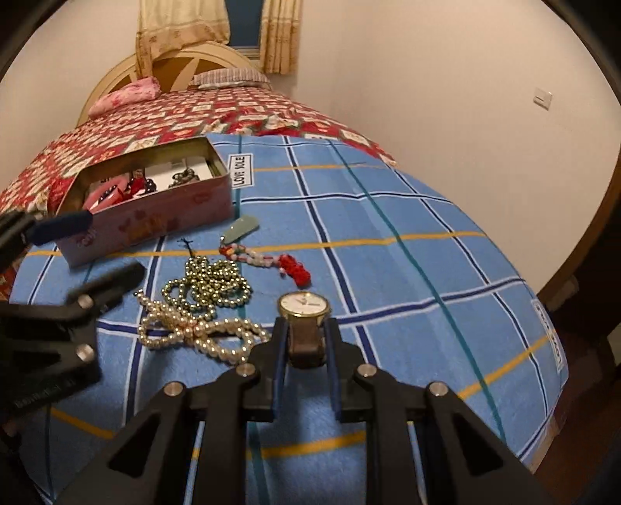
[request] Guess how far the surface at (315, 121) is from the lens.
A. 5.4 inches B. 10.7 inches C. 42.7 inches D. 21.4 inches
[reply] D.
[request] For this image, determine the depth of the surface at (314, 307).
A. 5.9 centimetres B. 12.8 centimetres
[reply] B.
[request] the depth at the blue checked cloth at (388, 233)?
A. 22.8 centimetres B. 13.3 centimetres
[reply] A.
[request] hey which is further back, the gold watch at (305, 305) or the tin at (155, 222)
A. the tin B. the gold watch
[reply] A.
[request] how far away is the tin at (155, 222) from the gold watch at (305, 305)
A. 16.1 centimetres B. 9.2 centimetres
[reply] A.
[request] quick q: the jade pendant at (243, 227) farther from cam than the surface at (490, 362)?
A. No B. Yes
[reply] B.
